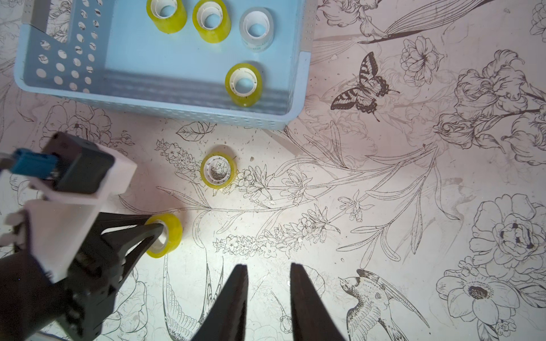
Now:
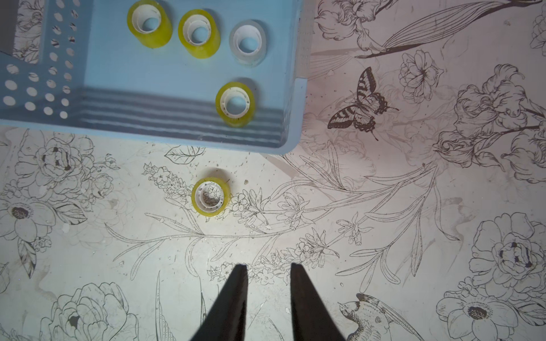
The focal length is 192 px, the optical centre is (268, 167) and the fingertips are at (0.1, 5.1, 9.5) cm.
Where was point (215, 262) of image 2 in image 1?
[220, 235]
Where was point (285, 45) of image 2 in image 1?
[291, 31]
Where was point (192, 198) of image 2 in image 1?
[201, 172]
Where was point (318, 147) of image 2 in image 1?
[322, 127]
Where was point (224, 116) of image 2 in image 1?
[233, 95]
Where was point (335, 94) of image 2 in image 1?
[338, 77]
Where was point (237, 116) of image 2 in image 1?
[245, 95]
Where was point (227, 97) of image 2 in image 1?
[236, 78]
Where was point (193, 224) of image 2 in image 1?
[200, 198]
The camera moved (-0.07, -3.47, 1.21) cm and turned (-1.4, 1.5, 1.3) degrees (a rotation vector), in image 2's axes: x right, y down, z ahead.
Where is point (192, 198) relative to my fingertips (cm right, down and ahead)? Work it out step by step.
Match in image 1: (201, 172)
Lens distortion: small
With the camera's turn undone = (201, 172) rotated by (1.4, -1.5, -1.3) degrees = (195, 169)
Parallax in y = 169 - 198 = -29 px
Pixels from centre = 169 - 167 = 2 px
Depth = (focal length * move down - pixels from centre * move ahead) / parallax = (192 * (-3.47) - 2 * 1.21) / (-29) = (-666.24 - 2.42) / (-29) = -668.66 / (-29) = 23.1 cm
Right of the camera: about -9.2 cm
Down from the camera: about 3.5 cm
Offset = (right, down, depth) - fingertips = (-9.2, 3.5, 23.1) - (0.1, 5.1, 9.5) = (-9.3, -1.6, 13.6) cm
Would the fingertips close on that exact spot? no
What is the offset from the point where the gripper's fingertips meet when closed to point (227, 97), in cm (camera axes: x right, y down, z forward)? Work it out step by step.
Match in image 1: (236, 78)
Lens distortion: small
With the camera's turn undone = (236, 78) rotated by (1.4, -1.5, -1.3) degrees = (228, 73)
Parallax in y = 73 - 97 = -24 px
Pixels from centre = 73 - 167 = -94 px
Depth = (focal length * move down - pixels from centre * move ahead) / parallax = (192 * (-3.47) - (-94) * 1.21) / (-24) = (-666.24 - (-113.74)) / (-24) = -552.5 / (-24) = 23.0 cm
Right of the camera: about -4.9 cm
Down from the camera: about -7.8 cm
Offset = (right, down, depth) - fingertips = (-4.9, -7.8, 23.0) - (0.1, 5.1, 9.5) = (-5.0, -12.9, 13.5) cm
Would the fingertips close on that exact spot? no
